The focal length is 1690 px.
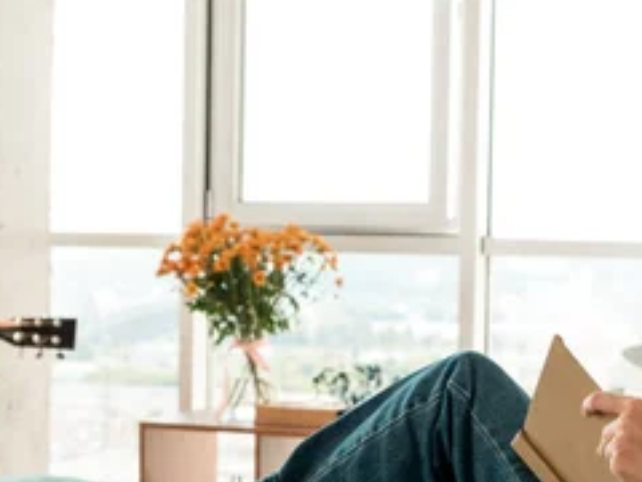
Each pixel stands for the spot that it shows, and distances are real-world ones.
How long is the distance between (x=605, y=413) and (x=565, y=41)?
11.2ft

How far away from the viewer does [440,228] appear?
5126 millimetres

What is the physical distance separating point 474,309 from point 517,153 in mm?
479

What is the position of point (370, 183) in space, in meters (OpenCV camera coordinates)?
(0.15, -0.18, 5.23)

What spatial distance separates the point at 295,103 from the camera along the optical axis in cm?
533

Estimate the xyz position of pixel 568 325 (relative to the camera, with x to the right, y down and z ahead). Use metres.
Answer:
(0.73, 0.25, 4.96)

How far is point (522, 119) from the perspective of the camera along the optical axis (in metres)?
4.96

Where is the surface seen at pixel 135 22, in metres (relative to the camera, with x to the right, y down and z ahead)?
(-0.59, -0.70, 5.51)

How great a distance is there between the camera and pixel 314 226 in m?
5.28

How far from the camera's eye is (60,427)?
5.53m

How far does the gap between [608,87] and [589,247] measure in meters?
0.46

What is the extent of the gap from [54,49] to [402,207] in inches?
50.2

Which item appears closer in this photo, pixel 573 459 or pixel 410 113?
pixel 573 459

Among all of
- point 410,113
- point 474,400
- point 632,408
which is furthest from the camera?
point 410,113

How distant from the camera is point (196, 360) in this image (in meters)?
5.42

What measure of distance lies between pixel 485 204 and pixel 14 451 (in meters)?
1.65

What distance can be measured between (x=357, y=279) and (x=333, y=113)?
1.70 feet

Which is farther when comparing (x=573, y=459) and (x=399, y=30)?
(x=399, y=30)

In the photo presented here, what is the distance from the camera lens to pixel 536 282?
197 inches

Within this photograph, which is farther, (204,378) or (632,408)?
(204,378)

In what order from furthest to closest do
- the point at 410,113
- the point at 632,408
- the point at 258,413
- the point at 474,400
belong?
the point at 410,113
the point at 258,413
the point at 474,400
the point at 632,408

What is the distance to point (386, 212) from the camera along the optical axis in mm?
5190

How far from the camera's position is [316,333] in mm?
5324
